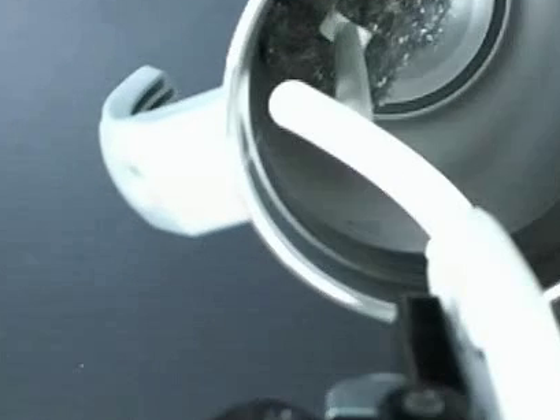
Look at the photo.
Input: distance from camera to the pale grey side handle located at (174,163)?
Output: Roughly 8 in from the viewpoint.
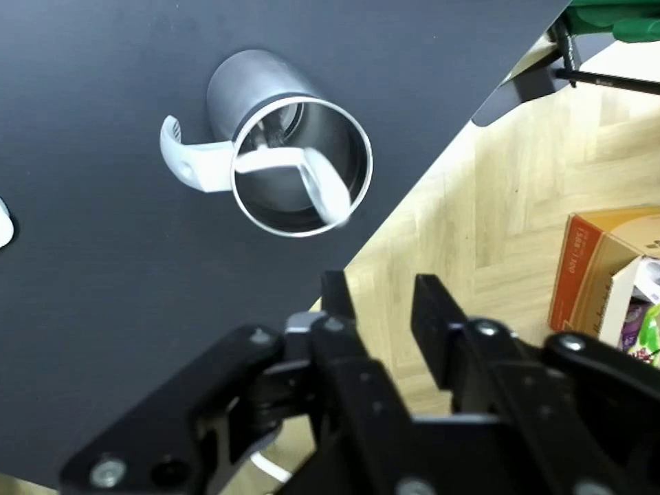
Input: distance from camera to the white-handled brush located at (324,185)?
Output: Roughly 12 in from the viewpoint.
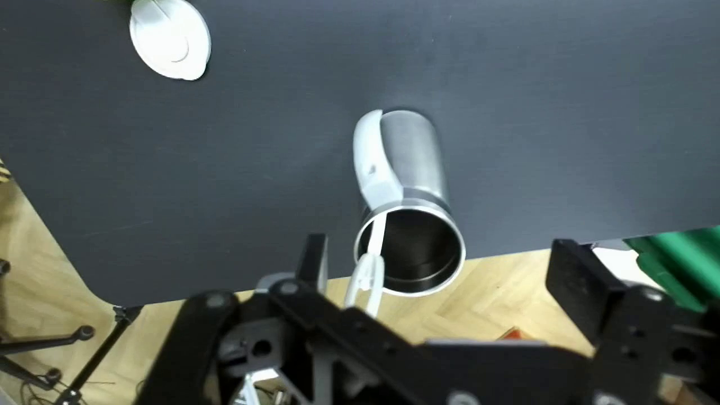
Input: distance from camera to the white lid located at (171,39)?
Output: Roughly 18 in from the viewpoint.
